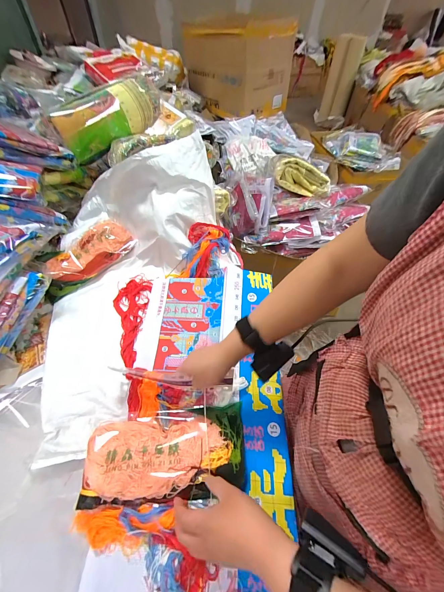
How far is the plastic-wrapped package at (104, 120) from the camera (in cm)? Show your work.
Edge pixels: (62, 142), (155, 89)
True size ≈ 31.9 cm
Size in pixels = √((155 - 62)² + (142 - 89)²) = 107 px
Focal length ≈ 250 px
Depth = focal length · true size / size in pixels = 250 · 31.9 / 107 = 74.5 cm
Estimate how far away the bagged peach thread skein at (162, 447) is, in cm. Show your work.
Edge pixels: (83, 469), (243, 449)
True size ≈ 27.7 cm
Size in pixels = √((243 - 83)² + (469 - 449)²) = 161 px
Depth = focal length · true size / size in pixels = 250 · 27.7 / 161 = 43.0 cm
